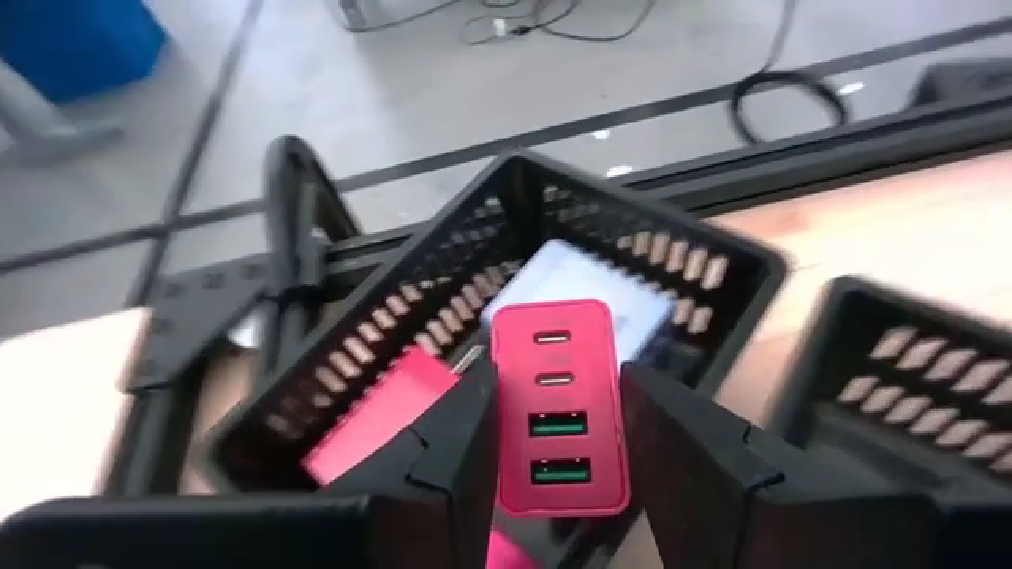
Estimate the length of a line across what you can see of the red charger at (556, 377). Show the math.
True size ≈ 4.1 cm
Endpoints: (553, 302), (564, 515)
Apparent size = sqrt((564 - 553)^2 + (515 - 302)^2) = 213 px
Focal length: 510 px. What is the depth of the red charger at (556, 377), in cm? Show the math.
Distance from the camera = focal length * true size / apparent size = 510 * 4.1 / 213 = 9.8 cm
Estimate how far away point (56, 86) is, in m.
2.285
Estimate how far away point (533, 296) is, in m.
0.185
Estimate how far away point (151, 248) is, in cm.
165.1
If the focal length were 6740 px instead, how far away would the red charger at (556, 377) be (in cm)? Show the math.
Distance from the camera = focal length * true size / apparent size = 6740 * 4.1 / 213 = 129.7 cm
